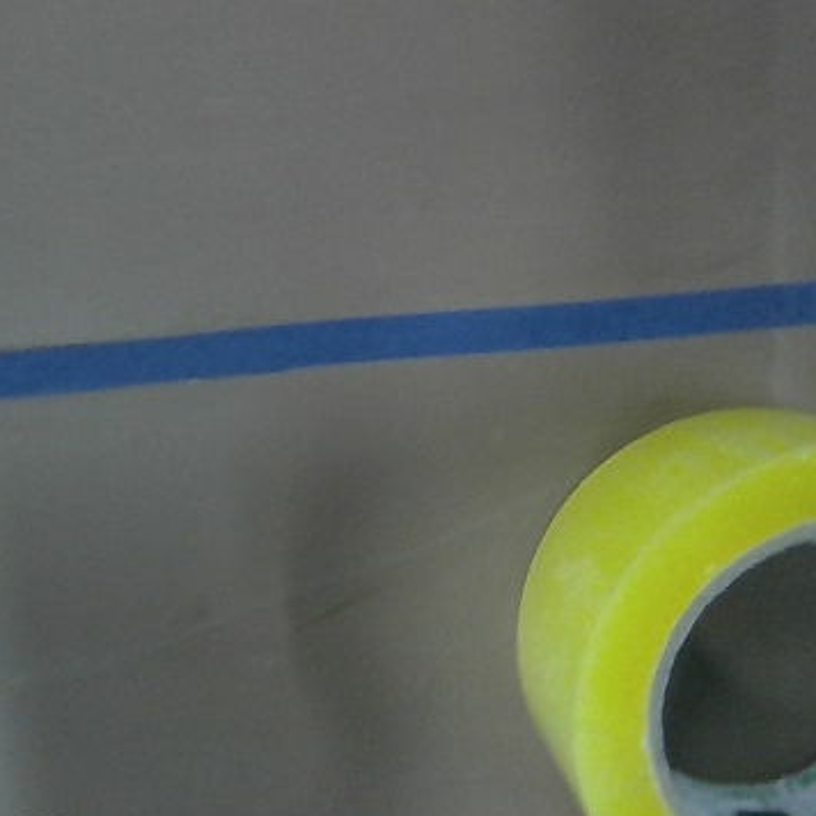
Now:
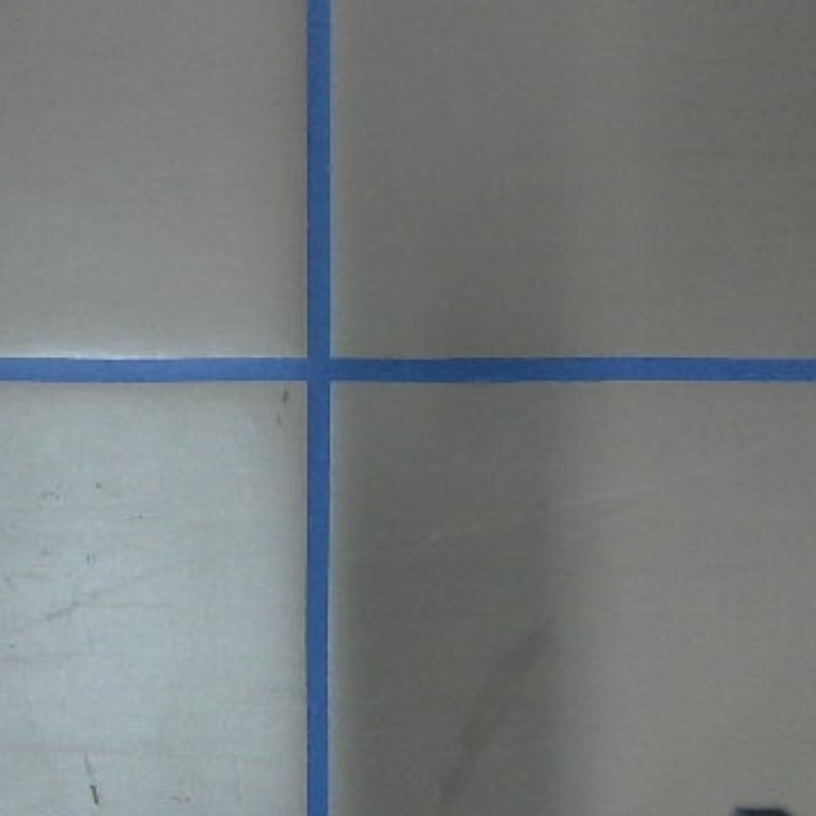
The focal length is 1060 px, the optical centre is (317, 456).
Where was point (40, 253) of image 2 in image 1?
out of view
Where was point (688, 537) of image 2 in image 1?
[476, 645]
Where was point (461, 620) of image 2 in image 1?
out of view
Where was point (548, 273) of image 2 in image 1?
[146, 170]
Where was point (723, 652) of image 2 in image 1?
out of view
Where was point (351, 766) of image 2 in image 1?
out of view
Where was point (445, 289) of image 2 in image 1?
out of view
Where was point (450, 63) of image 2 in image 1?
out of view
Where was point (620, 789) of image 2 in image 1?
out of view
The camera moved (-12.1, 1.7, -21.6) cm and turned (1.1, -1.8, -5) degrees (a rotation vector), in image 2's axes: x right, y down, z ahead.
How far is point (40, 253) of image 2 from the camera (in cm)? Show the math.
Match in image 1: out of view, so can't triangulate
Depth ≈ 44.3 cm
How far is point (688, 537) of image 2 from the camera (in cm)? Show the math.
Match in image 1: (476, 645)
Lens distortion: small
With the camera's turn undone = (476, 645) rotated by (-1.1, 1.8, 5) degrees = (493, 682)
Disparity in x = 493 − 688 = -195 px
Pixels from centre = 493 − 317 = 176 px
Depth = (focal length × move right − pixels from centre × move ahead) / disparity = (1060 × (-12.1) − 176 × (-21.6)) / (-195) = (-12826 − (-3801.6)) / (-195) = -9024.4 / (-195) = 46.3 cm
